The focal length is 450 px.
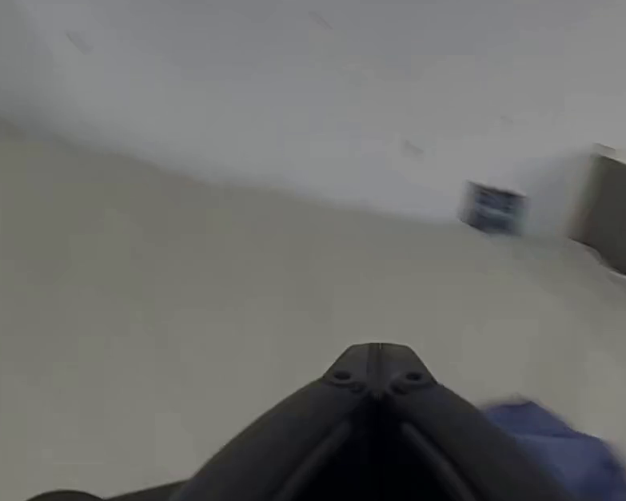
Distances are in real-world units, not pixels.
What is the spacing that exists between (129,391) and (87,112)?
3.154 ft

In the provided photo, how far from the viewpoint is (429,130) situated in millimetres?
1217

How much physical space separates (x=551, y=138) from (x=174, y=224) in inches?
44.24

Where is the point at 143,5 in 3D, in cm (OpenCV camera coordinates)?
(-47.1, -61.4, 102.5)

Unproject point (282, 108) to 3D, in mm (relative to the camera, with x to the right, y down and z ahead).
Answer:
(-87, -375, 1167)

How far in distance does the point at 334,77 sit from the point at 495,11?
1.662 ft

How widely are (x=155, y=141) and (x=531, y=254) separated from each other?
105.4 centimetres

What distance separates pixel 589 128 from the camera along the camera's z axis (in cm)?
124.0

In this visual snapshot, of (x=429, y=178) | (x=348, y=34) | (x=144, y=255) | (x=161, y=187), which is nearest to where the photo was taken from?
(x=144, y=255)

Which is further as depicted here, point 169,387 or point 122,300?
point 122,300

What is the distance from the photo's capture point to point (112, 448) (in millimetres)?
385

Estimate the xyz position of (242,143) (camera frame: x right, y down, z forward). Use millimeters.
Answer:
(-195, -284, 1200)

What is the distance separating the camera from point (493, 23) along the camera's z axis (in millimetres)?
1090

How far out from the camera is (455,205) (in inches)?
51.88

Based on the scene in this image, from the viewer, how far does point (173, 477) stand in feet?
1.245

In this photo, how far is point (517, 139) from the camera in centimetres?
124.2

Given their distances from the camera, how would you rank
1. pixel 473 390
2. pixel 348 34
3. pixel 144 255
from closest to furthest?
pixel 473 390, pixel 144 255, pixel 348 34

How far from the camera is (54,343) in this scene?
1.560ft

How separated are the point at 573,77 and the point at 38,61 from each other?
160.8cm

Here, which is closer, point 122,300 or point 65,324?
point 65,324

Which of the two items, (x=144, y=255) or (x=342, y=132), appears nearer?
(x=144, y=255)

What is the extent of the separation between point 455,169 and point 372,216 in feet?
1.085

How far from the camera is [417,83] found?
1.158 metres
